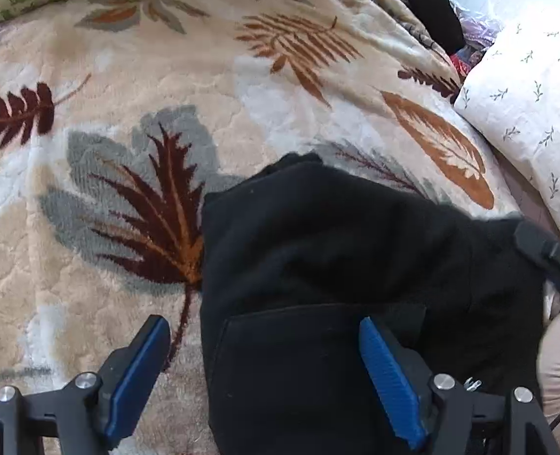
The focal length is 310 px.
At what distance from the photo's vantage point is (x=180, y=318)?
132mm

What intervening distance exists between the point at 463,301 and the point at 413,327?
0.112 ft

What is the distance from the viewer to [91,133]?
156 mm

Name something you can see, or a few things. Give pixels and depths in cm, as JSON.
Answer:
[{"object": "plush leaf-print blanket", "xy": [276, 96], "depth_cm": 21.8}]

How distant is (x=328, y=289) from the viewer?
110 mm

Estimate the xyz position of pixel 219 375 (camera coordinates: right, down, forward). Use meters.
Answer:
(-0.021, 0.054, 0.100)

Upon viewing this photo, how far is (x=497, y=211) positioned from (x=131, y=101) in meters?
0.351

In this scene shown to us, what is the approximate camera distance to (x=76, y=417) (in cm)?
5.2

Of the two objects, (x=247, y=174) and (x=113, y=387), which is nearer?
(x=113, y=387)

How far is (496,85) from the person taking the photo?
25.9cm

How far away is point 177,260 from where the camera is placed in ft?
0.472

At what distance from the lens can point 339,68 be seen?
269 mm

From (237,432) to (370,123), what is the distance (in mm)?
240

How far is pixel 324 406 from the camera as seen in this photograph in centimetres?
9.4

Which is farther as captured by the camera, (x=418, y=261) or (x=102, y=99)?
(x=102, y=99)

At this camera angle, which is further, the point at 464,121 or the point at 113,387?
the point at 464,121

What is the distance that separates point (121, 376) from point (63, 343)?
64mm

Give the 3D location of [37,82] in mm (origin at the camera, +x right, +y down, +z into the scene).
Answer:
(-180, -113, 155)
